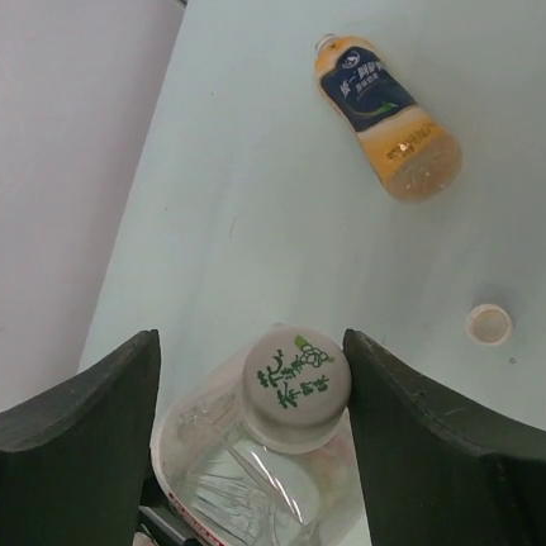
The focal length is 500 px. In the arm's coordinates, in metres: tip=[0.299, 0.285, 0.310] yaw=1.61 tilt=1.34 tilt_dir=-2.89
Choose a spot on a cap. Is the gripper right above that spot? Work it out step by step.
Cap: pixel (297, 379)
Where the gripper would land: (529, 416)
Offset right in the image ≈ 0.017 m (as if seen from straight overhead; perspective puts the point's pixel left of the landing spot)
Offset up in the image ≈ -0.014 m (as if seen from straight overhead; perspective puts the point's pixel above the landing spot)
Image right, in the arm's axes = (cos(yaw), sin(yaw)) = (cos(1.61), sin(1.61)) = (-0.039, 0.999)
Image up, in the arm's axes = (-sin(yaw), cos(yaw)) = (-0.999, -0.039)
Move = offset right × image right + offset up × image up = 0.017 × (-0.039, 0.999) + (-0.014) × (-0.999, -0.039) = (0.013, 0.018) m
Target = tip + move = (0.299, 0.285) + (0.013, 0.018) = (0.312, 0.303) m
Distance to move = √(0.013² + 0.018²) = 0.022 m
Lined up (within 0.02 m)? 0.022 ≥ 0.02, so no
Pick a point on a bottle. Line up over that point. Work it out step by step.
Bottle: pixel (416, 157)
Where the gripper would land: (529, 416)
Offset right in the image ≈ -0.028 m
Offset up in the image ≈ 0.198 m
Image right, in the arm's axes = (cos(yaw), sin(yaw)) = (cos(1.61), sin(1.61)) = (-0.039, 0.999)
Image up, in the arm's axes = (-sin(yaw), cos(yaw)) = (-0.999, -0.039)
Move = offset right × image right + offset up × image up = -0.028 × (-0.039, 0.999) + 0.198 × (-0.999, -0.039) = (-0.197, -0.036) m
Target = tip + move = (0.299, 0.285) + (-0.197, -0.036) = (0.102, 0.249) m
Distance to move = √((-0.197)² + (-0.036)²) = 0.200 m
Lined up already (within 0.02 m)? 0.200 ≥ 0.02, so no
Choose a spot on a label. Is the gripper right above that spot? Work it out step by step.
Label: pixel (359, 84)
Where the gripper would land: (529, 416)
Offset right in the image ≈ -0.066 m
Offset up in the image ≈ 0.291 m
Image right, in the arm's axes = (cos(yaw), sin(yaw)) = (cos(1.61), sin(1.61)) = (-0.039, 0.999)
Image up, in the arm's axes = (-sin(yaw), cos(yaw)) = (-0.999, -0.039)
Move = offset right × image right + offset up × image up = -0.066 × (-0.039, 0.999) + 0.291 × (-0.999, -0.039) = (-0.288, -0.077) m
Target = tip + move = (0.299, 0.285) + (-0.288, -0.077) = (0.011, 0.208) m
Distance to move = √((-0.288)² + (-0.077)²) = 0.298 m
Lined up (within 0.02 m)? 0.298 ≥ 0.02, so no
